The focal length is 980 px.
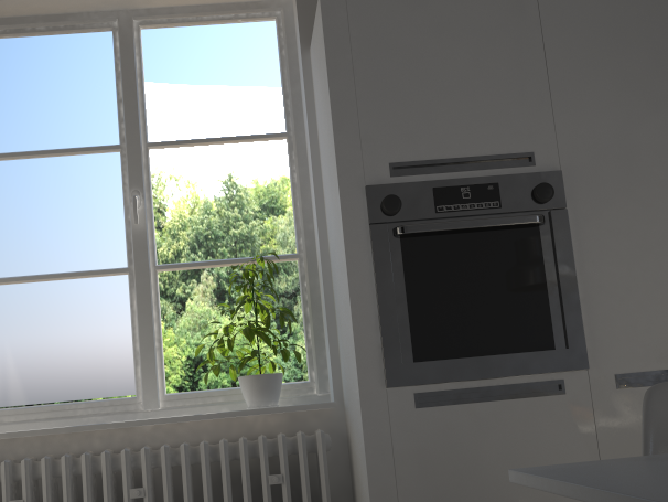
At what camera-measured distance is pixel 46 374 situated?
3.48m

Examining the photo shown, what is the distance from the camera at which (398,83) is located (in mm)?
3030

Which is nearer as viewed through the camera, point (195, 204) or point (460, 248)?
point (460, 248)

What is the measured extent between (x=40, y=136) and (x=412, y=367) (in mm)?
1707

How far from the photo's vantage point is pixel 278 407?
3256mm

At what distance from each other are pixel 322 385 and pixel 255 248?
8927 mm

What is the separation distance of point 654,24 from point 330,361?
1.53 m

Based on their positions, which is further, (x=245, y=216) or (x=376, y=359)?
(x=245, y=216)

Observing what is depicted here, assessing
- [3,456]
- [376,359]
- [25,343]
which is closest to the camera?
[376,359]

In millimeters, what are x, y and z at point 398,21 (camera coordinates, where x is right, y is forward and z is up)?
(201, 3063, 716)

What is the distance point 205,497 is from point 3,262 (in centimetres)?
116

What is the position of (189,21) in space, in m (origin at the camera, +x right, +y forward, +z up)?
(-0.55, 3.72, 0.88)

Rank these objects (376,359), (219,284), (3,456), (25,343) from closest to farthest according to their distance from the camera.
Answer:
(376,359) < (3,456) < (25,343) < (219,284)

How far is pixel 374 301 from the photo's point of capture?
9.55ft

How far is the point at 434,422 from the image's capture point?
287 centimetres

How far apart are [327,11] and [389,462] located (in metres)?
1.39

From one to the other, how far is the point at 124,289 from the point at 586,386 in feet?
5.46

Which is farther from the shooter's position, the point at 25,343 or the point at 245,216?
the point at 245,216

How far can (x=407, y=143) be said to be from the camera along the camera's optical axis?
9.85 ft

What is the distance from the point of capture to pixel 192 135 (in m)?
12.4

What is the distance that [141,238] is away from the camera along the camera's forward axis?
355cm

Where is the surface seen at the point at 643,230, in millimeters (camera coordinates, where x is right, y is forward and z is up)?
(945, 3017, 64)

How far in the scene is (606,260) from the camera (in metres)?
2.99
